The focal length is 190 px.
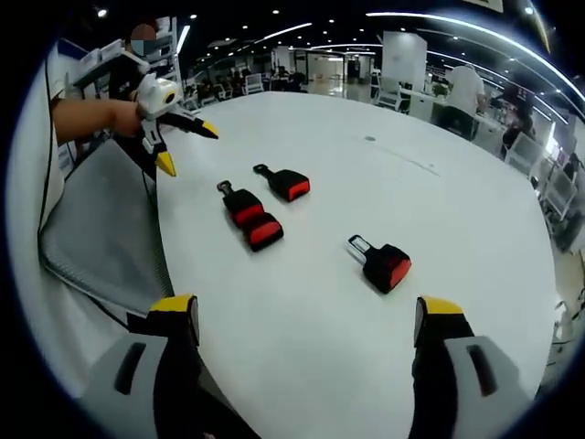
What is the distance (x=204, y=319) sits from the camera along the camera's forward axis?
0.608 ft

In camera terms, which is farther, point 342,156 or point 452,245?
point 342,156

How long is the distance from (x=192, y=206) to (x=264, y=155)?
0.794 ft

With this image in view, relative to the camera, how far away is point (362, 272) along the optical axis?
9.14 inches

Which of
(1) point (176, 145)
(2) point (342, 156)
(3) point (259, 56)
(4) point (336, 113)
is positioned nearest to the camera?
(2) point (342, 156)

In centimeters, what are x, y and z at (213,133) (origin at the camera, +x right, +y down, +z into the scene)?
(-18.0, -18.0, 35.6)

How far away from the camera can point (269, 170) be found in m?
0.412

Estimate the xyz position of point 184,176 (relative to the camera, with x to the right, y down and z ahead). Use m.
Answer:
(-0.303, -0.113, 0.443)

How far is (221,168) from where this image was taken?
456mm

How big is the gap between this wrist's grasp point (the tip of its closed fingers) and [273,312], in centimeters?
8.9

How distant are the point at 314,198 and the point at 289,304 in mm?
202

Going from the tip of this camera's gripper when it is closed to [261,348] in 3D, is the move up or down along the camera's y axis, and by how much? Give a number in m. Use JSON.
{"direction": "down", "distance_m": 0.073}

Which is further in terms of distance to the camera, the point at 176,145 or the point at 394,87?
the point at 394,87

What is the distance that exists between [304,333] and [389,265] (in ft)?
0.403

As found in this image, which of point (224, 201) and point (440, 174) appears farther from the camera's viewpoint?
point (440, 174)

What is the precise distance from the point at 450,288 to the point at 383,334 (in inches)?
4.95

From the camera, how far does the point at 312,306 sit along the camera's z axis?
0.201m

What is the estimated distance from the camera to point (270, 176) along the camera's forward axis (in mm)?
393

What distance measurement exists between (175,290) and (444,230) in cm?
44.3

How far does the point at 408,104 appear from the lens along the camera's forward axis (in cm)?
288.3

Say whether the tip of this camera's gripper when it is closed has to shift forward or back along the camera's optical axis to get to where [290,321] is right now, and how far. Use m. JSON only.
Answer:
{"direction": "forward", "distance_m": 0.063}

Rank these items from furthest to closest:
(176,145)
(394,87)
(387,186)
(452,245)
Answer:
1. (394,87)
2. (176,145)
3. (387,186)
4. (452,245)

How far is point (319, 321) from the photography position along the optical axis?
187 millimetres

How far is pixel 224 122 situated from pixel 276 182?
2.375 feet

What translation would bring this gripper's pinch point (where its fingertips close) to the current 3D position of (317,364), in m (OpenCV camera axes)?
(0.015, 0.083, 0.026)

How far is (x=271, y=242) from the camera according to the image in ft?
0.883

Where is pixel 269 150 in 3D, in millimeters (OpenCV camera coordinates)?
(-83, -196, 528)
